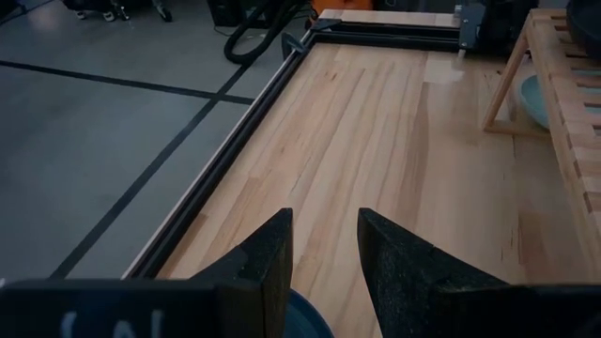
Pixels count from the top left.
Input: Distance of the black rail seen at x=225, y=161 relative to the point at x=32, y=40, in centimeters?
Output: About 420.4 centimeters.
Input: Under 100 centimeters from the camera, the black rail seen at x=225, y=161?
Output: Yes.
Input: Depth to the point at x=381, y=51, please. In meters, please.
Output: I'd estimate 0.651 meters.
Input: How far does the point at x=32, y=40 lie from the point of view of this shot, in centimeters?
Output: Maybe 326.1 centimeters.
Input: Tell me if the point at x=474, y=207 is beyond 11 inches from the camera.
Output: Yes.
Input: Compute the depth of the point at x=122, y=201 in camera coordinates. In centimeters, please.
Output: The camera is 160.9 centimeters from the point at x=122, y=201.
